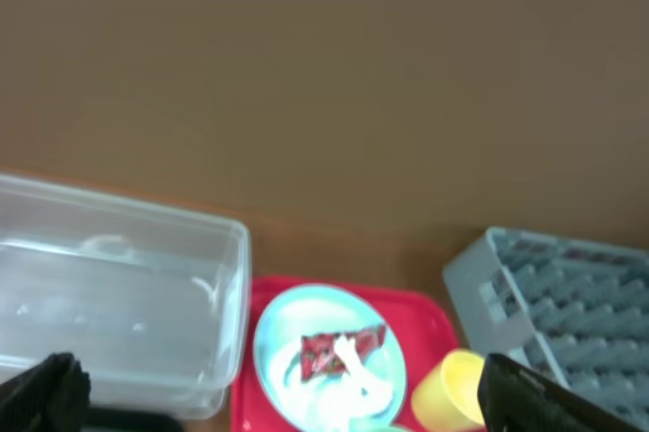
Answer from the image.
Quick question: up or down in the image to get the gripper away from the yellow cup at pixel (447, 409)?
(A) up
(B) down
(A)
which way does the red snack wrapper at pixel (321, 361) need to move to get to the yellow cup at pixel (447, 409)? left or right?
(A) left
(B) right
(B)
Which way along the image's horizontal axis does the yellow cup at pixel (447, 409) need to go to meet the light-blue plate at pixel (315, 308)? Pick left or right.
(A) left
(B) right
(A)
